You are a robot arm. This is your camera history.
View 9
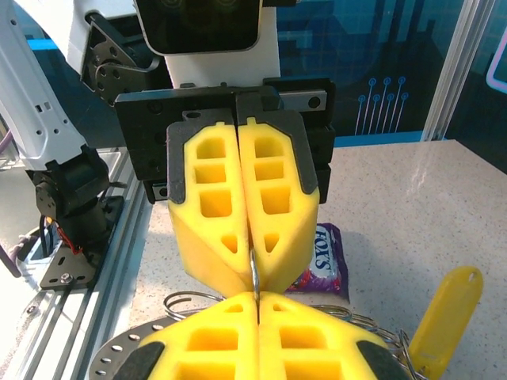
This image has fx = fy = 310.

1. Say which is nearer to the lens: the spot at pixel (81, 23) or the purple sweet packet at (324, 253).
spot at pixel (81, 23)
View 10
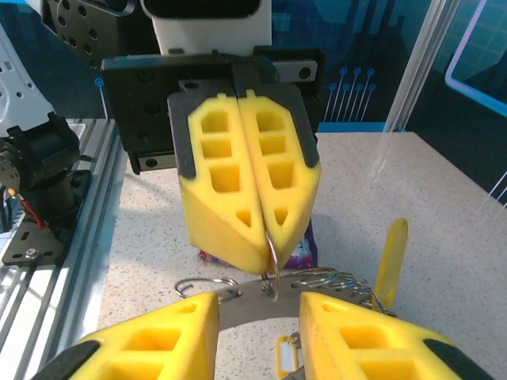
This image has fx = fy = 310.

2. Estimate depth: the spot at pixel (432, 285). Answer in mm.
426
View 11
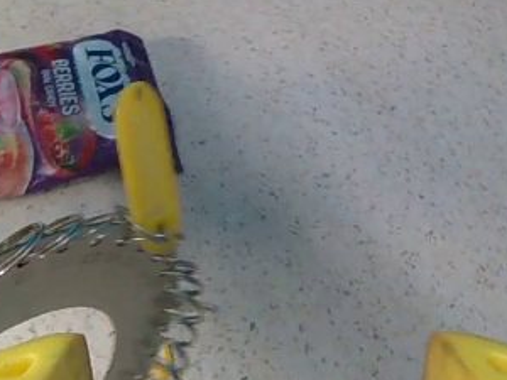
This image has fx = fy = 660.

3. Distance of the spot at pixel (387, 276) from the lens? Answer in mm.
394
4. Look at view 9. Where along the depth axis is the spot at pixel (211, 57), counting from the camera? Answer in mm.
142
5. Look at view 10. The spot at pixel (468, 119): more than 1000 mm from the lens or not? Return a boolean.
false
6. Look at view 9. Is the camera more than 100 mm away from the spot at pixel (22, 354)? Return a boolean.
true
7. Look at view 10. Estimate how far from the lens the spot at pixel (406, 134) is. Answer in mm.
804
